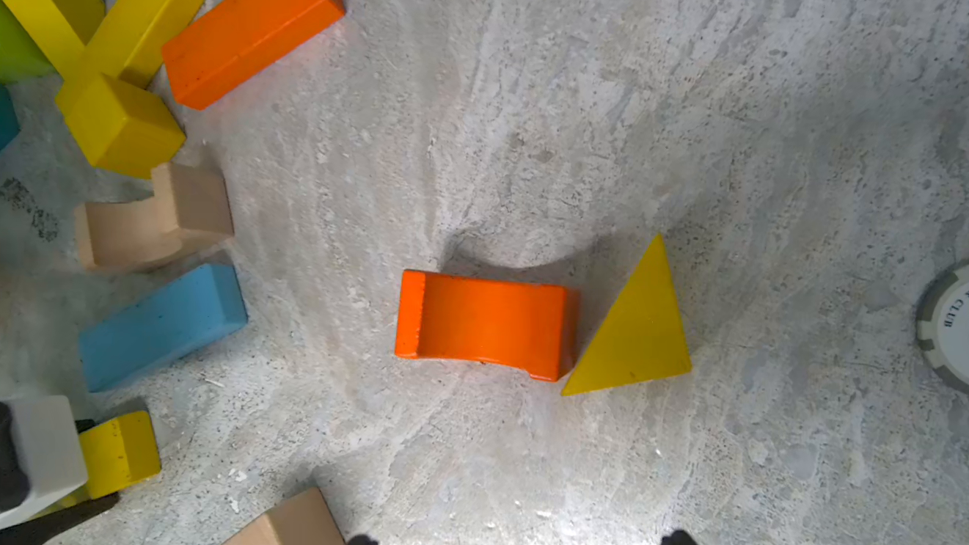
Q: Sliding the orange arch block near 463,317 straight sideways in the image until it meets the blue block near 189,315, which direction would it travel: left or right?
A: left
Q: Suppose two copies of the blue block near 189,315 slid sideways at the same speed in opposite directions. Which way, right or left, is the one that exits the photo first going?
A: left
